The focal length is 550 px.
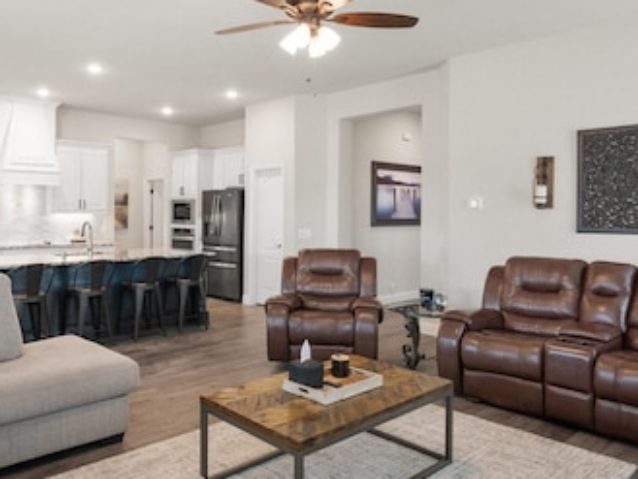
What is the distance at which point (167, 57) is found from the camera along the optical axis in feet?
17.5

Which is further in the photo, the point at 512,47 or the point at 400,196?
the point at 400,196

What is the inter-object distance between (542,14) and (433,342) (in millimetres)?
3224

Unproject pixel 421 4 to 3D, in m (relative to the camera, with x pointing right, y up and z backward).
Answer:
(0.76, 1.81, -4.23)

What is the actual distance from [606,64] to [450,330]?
2664 mm

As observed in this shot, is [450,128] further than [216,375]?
Yes

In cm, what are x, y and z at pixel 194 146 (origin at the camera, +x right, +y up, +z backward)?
(-232, 172, -975)

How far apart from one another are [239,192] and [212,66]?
8.37 feet

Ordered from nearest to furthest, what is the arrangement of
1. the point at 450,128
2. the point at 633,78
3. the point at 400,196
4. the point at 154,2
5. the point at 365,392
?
the point at 365,392, the point at 154,2, the point at 633,78, the point at 450,128, the point at 400,196

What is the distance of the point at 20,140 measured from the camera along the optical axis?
698 centimetres

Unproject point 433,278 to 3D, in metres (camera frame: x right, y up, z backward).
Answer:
(1.28, -0.43, -6.59)

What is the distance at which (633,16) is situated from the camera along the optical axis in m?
4.63

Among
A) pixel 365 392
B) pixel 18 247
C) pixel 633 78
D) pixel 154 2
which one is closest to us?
pixel 365 392

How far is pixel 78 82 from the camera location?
6255 mm

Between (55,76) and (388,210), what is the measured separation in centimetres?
488

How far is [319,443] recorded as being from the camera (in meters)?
2.30

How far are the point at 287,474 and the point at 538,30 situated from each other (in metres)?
4.16

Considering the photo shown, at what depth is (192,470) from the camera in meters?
2.87

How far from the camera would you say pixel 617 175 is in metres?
4.80

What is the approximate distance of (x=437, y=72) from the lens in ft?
20.5

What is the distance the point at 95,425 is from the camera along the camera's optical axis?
3003 millimetres

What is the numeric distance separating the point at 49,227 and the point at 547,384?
22.7ft

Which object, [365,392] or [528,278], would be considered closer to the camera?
[365,392]
